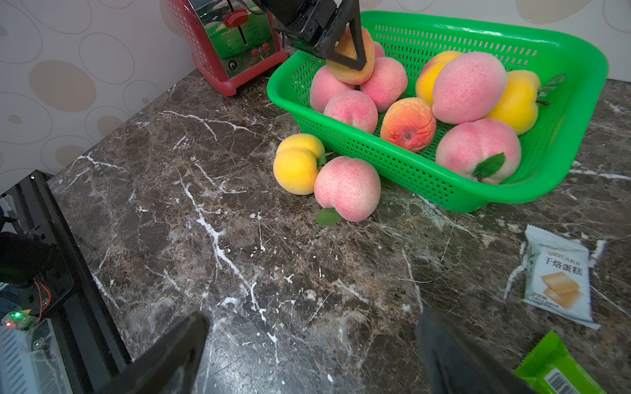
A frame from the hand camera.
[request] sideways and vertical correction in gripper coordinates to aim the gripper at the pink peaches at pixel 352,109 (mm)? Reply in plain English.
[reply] Aligning the claw with the pink peaches at pixel 352,109 in the gripper frame takes 51 mm right and 49 mm up.
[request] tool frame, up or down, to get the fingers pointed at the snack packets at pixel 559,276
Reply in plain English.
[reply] For pointing at the snack packets at pixel 559,276, the required vertical shift in the tool frame is down.
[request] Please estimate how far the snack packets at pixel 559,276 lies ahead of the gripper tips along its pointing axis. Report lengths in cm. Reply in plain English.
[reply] The gripper's remaining advance to be level with the snack packets at pixel 559,276 is 10 cm.
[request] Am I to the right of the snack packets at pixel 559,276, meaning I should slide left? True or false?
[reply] False
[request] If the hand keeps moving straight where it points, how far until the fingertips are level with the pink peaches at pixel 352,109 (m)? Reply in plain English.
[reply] For the fingertips to be even with the pink peaches at pixel 352,109, the arm must advance 0.27 m.
